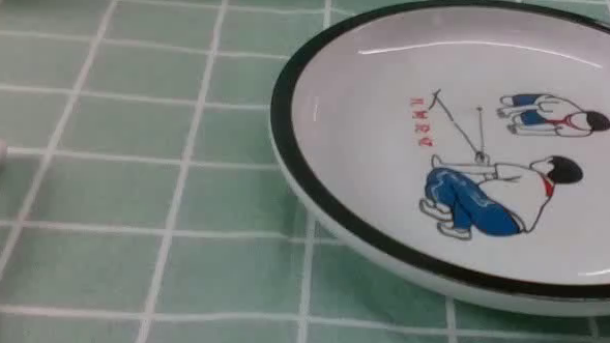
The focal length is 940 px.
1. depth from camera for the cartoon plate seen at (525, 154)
37.2 cm
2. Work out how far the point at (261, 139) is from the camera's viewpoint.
38.2 cm
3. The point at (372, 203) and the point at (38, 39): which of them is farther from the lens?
the point at (38, 39)
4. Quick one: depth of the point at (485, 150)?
37.2 cm
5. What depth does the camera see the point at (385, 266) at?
29.9 cm
